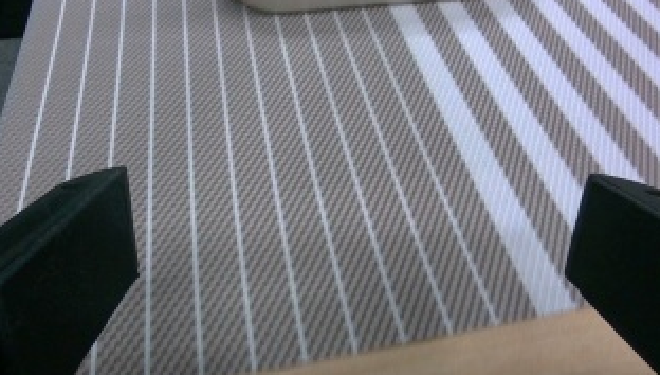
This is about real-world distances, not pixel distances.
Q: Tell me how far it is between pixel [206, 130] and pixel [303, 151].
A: Around 1.4 inches, point to point.
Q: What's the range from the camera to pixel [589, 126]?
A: 6.6 inches or so.
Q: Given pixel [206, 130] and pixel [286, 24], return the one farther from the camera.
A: That's pixel [286, 24].
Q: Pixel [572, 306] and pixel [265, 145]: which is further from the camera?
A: It's pixel [265, 145].
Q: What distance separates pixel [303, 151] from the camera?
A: The depth is 6.0 inches.
